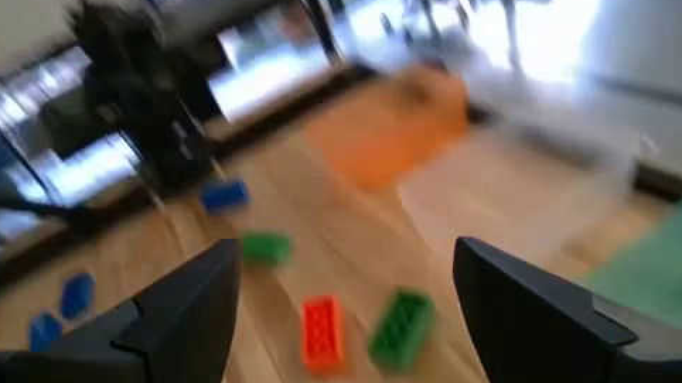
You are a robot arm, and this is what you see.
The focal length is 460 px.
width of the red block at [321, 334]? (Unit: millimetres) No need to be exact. 38 mm
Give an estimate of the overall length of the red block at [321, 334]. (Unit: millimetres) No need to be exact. 68 mm
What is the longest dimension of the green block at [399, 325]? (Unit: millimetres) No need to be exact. 71 mm
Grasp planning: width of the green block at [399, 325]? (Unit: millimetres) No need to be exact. 40 mm
